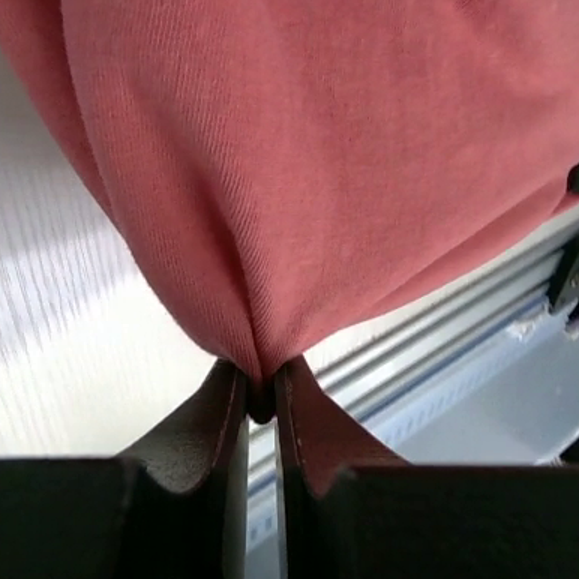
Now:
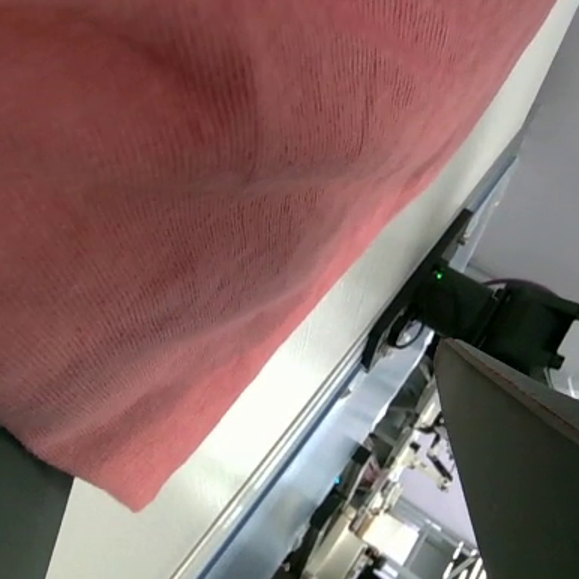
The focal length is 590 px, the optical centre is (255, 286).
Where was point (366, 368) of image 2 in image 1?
[552, 304]
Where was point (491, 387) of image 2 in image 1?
on the gripper
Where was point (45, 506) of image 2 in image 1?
on the gripper
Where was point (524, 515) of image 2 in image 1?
on the gripper
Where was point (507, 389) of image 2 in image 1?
on the gripper
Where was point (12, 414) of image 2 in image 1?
on the gripper
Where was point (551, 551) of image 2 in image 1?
on the gripper
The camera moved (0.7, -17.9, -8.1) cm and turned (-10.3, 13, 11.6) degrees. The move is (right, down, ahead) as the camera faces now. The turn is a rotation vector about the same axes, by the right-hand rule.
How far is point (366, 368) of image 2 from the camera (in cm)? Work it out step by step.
Match in image 1: (552, 304)
Lens distortion: too large to triangulate
Estimated depth ≈ 54.3 cm
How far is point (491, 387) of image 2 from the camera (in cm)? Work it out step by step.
Match in image 1: it moves with the camera, so can't triangulate
Estimated depth ≈ 11.2 cm
